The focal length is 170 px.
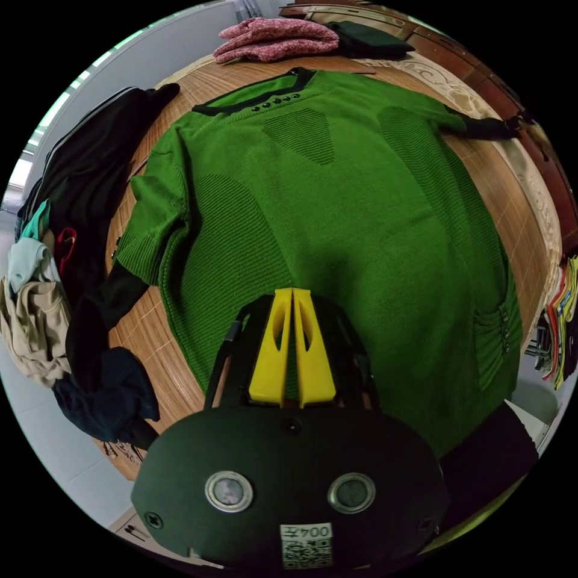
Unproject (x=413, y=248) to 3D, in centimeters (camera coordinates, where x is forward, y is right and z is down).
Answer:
(16.1, 14.3, -5.4)

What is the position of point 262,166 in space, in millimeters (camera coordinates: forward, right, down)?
(174, -35, -160)

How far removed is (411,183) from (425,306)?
6.24 inches

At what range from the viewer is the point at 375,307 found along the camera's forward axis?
0.17 metres

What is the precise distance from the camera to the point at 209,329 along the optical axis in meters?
0.18

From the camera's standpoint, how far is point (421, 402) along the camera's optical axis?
16.1 cm

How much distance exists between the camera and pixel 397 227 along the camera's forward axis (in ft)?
0.53

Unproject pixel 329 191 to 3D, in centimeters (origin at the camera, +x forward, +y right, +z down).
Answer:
(16.9, 4.4, -11.7)

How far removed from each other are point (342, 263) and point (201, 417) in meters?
0.17

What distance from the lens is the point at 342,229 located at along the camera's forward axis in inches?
6.67

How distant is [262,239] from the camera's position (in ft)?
0.58

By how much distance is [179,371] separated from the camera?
0.637ft

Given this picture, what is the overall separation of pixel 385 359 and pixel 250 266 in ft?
0.60

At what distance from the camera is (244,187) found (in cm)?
17.6

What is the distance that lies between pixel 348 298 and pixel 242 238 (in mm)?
131

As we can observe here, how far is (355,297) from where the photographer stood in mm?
169

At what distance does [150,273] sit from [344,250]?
0.779 feet

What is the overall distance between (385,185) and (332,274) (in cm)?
13.4
